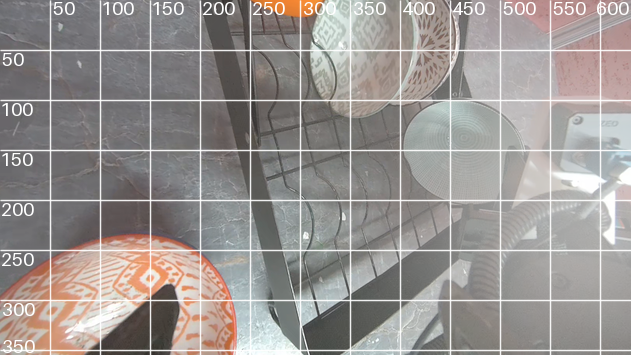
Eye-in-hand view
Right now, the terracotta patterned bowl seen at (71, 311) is 0.156 metres from the gripper tips.
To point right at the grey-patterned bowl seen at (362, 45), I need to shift 0.063 metres to the right and 0.052 metres up.
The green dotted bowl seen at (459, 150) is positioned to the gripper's right.
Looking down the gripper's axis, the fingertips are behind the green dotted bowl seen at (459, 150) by 0.191 metres.
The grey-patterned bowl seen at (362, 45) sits 0.287 metres from the camera.
